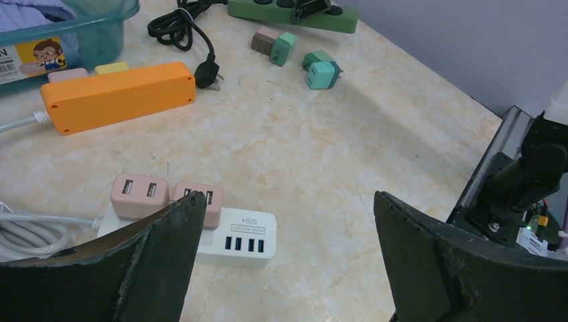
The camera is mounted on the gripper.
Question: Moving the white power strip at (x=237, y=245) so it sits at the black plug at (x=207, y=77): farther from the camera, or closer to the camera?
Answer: Farther.

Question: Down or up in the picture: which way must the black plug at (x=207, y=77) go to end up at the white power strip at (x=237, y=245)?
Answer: Down.

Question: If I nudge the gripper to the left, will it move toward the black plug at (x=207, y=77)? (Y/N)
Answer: Y.

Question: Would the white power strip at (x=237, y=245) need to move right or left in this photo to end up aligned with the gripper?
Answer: Right.

